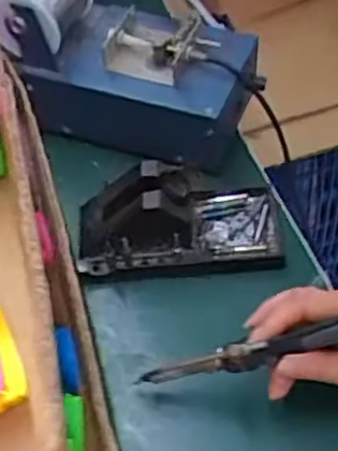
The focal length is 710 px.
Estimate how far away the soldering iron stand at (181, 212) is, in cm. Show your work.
Edges: (79, 221), (276, 212)
Real size ≈ 15.1 cm
Apparent size = √((276 - 79)² + (221 - 212)²) = 197 px
Depth = focal length · real size / apparent size = 710 · 15.1 / 197 = 54.4 cm
